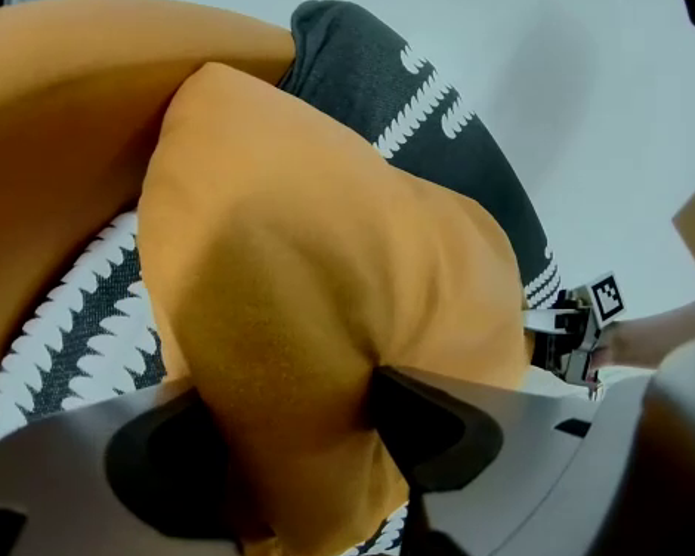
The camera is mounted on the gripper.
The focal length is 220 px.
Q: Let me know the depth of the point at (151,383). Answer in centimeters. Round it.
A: Maybe 11 cm.
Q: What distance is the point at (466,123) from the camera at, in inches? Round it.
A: 14 in.
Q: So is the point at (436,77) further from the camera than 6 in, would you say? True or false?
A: true
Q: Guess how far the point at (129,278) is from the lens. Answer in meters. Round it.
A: Maybe 0.12 m.
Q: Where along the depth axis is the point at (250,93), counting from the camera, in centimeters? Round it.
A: It's roughly 9 cm from the lens.
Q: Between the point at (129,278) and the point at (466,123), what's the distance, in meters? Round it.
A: They're about 0.55 m apart.
